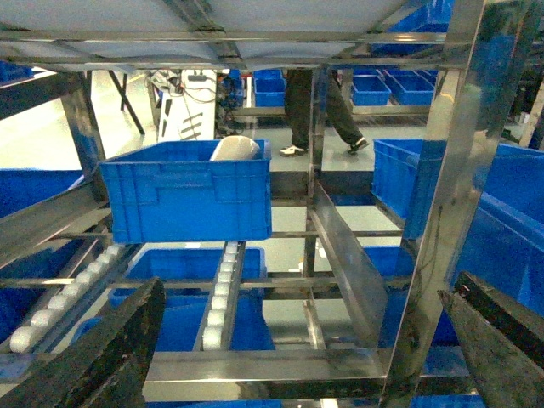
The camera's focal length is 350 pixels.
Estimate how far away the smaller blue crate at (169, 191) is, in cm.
66.1
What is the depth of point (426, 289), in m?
0.316
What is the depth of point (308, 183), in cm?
106.8
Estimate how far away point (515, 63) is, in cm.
21.5
